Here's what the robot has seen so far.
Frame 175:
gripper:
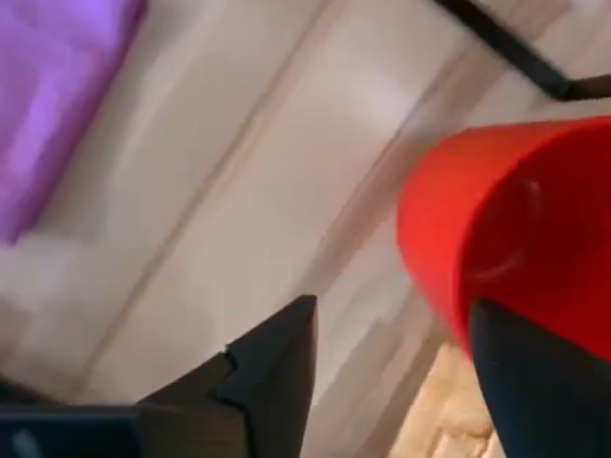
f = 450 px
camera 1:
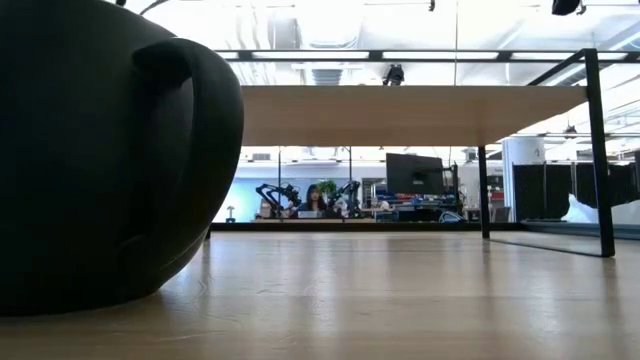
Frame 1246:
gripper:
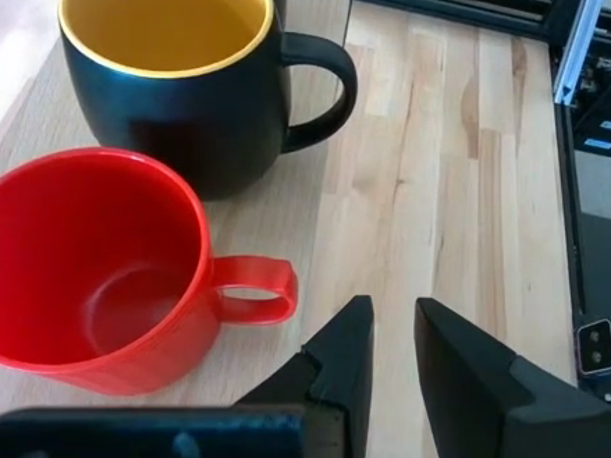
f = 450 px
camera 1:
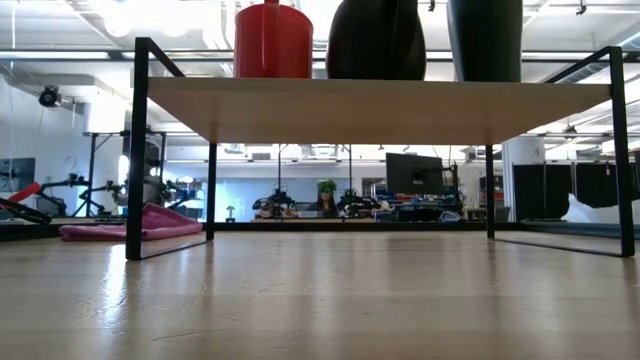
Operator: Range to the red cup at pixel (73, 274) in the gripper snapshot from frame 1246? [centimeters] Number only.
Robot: 22.8
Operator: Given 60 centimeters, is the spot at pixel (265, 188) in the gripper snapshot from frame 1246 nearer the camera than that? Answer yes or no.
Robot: yes
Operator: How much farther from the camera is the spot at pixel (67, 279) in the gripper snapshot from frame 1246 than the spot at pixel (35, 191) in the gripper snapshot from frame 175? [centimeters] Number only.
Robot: 3.2
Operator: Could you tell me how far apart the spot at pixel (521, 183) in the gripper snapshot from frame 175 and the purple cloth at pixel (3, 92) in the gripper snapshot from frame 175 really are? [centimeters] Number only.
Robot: 21.8
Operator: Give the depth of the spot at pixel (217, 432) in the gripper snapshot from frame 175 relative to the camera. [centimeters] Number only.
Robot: 5.0
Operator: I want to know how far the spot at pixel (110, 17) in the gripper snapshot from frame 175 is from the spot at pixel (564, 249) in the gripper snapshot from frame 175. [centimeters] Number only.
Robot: 20.5
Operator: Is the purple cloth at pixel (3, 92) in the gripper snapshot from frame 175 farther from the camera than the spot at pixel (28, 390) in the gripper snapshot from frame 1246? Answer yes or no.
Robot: no
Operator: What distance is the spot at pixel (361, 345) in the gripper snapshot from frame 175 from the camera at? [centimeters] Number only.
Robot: 21.7
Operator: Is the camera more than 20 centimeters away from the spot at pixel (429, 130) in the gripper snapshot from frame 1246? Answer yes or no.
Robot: yes
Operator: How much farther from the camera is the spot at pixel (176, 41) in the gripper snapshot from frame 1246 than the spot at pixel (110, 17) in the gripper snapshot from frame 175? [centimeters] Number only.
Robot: 6.5
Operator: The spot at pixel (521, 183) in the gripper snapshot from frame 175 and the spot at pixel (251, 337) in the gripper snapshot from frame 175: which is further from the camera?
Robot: spot at pixel (521, 183) in the gripper snapshot from frame 175
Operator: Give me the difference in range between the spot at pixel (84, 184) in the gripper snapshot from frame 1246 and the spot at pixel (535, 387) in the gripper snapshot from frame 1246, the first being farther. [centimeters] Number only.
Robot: 13.7
